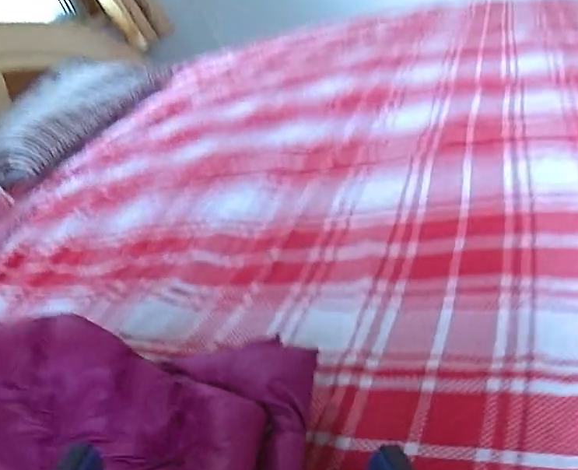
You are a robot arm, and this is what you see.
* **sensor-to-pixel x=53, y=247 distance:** 61.5 cm
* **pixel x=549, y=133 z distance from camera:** 44.1 cm
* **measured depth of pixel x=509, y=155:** 42.7 cm
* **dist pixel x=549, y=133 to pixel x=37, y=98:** 125.6 cm
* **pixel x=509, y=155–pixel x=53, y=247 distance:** 58.3 cm
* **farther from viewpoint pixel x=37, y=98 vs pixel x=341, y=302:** pixel x=37, y=98
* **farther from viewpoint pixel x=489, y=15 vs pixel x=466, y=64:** pixel x=489, y=15
